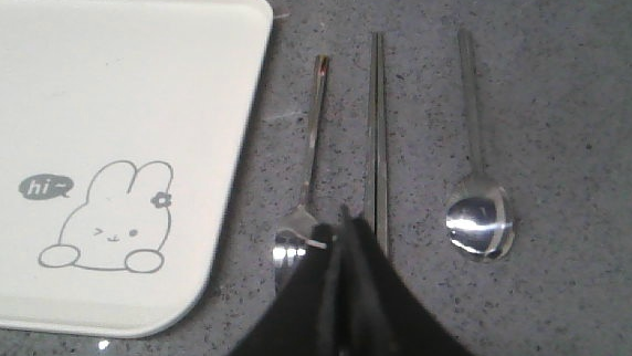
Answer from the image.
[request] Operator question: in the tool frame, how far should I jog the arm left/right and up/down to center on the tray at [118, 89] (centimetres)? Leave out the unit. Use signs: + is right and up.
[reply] -15.1, -4.3
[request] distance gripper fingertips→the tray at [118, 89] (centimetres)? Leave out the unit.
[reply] 30.0
